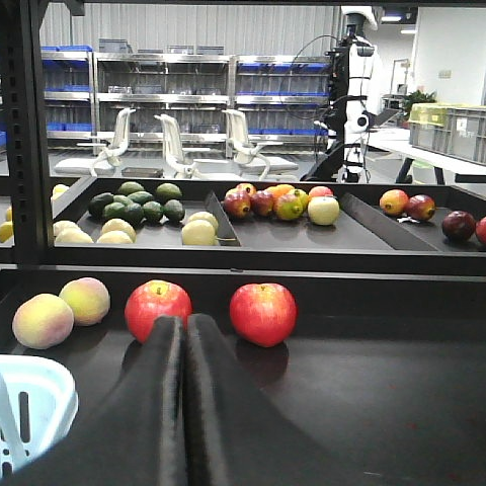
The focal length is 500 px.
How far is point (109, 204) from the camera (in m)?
1.35
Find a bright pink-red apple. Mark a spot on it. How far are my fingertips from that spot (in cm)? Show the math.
Where the fingertips would meet: pixel (183, 352), depth ≈ 12.0 cm
Bright pink-red apple: pixel (262, 308), depth ≈ 70.2 cm
Forward = object depth − fingertip depth = 70.2 − 12.0 = 58.2 cm
Right of the fingertips ≈ 11.2 cm
Down from the fingertips ≈ 8.4 cm
Straight-line distance = √(forward² + right² + down²) = √(58.2² + 11.2² + 8.4²) = 59.9 cm
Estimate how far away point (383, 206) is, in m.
1.47
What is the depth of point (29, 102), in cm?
79.5
